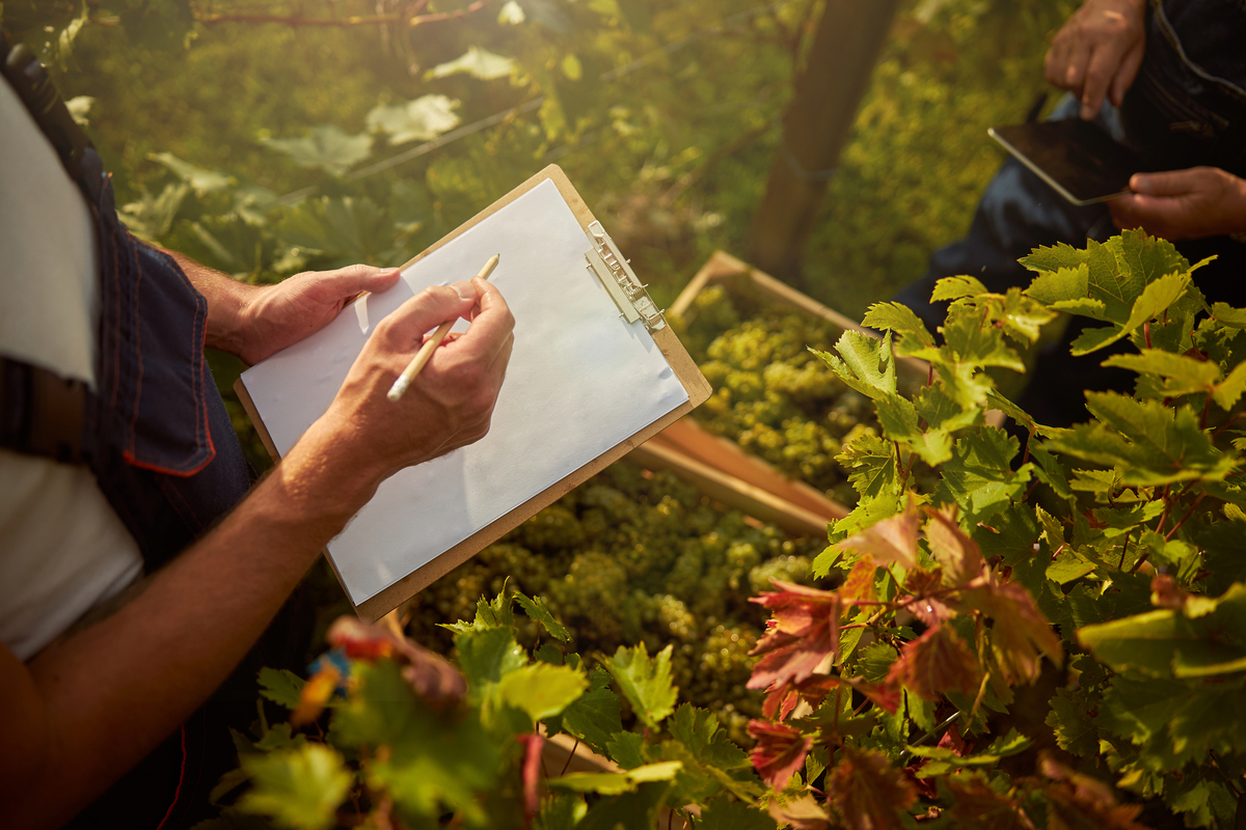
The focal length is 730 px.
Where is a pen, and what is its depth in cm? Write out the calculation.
Location: (431, 343)
Edge pixels: (390, 399), (498, 254)
Span in pixels = sqrt((498 - 390)^2 + (399 - 254)^2) = 181 px
Physical span ≈ 12.3 cm
Distance = focal length * physical span / span in pixels = 730 * 12.3 / 181 = 49.6 cm
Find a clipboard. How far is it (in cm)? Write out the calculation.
Location: (623, 325)
Edge pixels: (328, 545), (638, 280)
Span in pixels = sqrt((638 - 328)^2 + (545 - 280)^2) = 408 px
Physical span ≈ 33.2 cm
Distance = focal length * physical span / span in pixels = 730 * 33.2 / 408 = 59.4 cm
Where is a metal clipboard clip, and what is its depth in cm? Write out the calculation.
Location: (621, 280)
Edge pixels: (586, 229), (654, 330)
Span in pixels = sqrt((654 - 586)^2 + (330 - 229)^2) = 122 px
Physical span ≈ 10.1 cm
Distance = focal length * physical span / span in pixels = 730 * 10.1 / 122 = 60.4 cm
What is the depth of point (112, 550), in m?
0.440
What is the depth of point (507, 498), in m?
0.579
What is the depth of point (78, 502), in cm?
42.1
